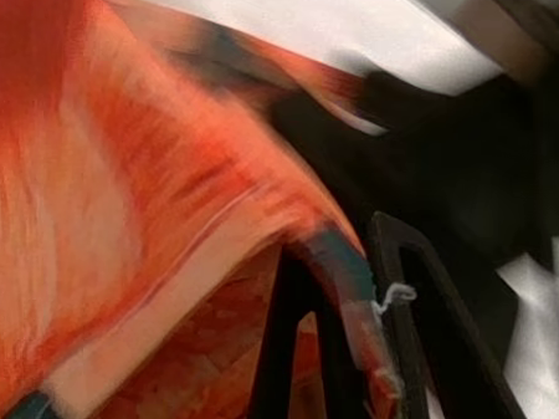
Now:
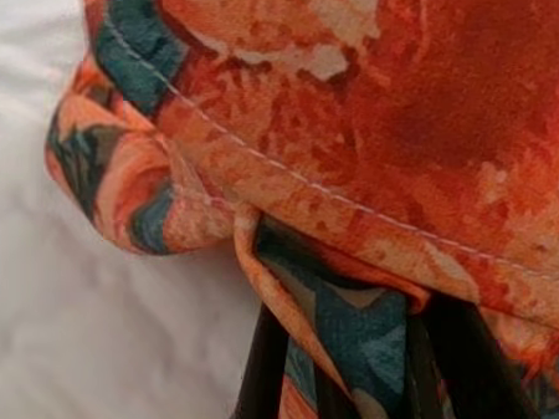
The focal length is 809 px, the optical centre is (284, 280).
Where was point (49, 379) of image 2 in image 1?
out of view
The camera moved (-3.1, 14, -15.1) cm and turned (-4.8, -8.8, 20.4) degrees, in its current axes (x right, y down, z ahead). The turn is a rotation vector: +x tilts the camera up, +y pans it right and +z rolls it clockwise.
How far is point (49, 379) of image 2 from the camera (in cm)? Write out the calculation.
In image 1: out of view, so can't triangulate
Estimated depth ≈ 45.5 cm
